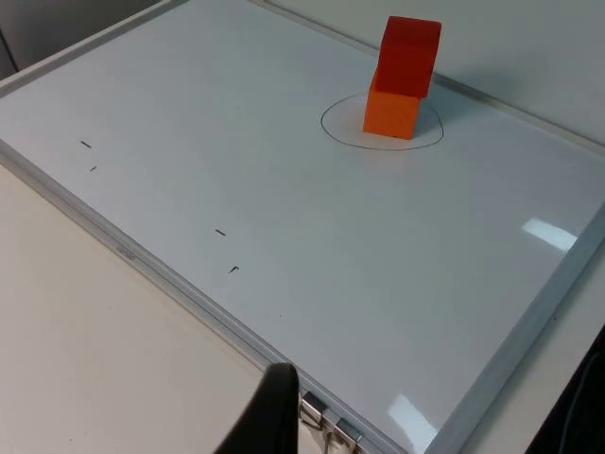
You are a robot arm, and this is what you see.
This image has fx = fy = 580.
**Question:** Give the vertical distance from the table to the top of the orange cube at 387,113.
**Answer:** 4.7 centimetres

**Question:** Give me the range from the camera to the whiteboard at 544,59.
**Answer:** 67.8 centimetres

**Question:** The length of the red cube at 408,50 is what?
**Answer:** 6.8 centimetres

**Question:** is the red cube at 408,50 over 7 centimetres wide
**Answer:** Nope

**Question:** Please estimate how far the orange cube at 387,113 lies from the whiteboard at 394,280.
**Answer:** 18.2 centimetres

